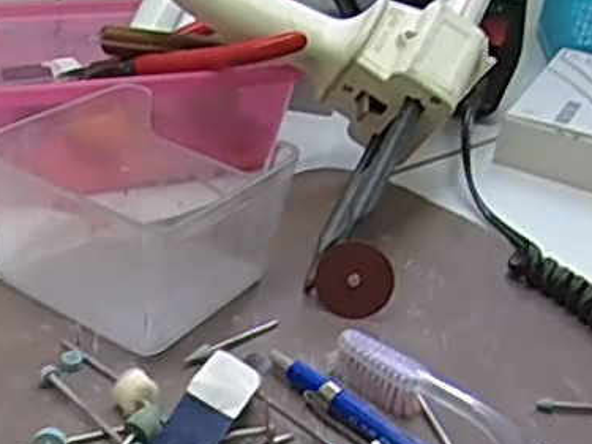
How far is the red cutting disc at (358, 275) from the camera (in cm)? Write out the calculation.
Edges: (313, 280), (395, 280)
True span: about 3.4 cm
Apparent span = 395 - 313 = 82 px
Focal length: about 910 px
Distance from the camera = focal length * true span / apparent span = 910 * 3.4 / 82 = 37.7 cm
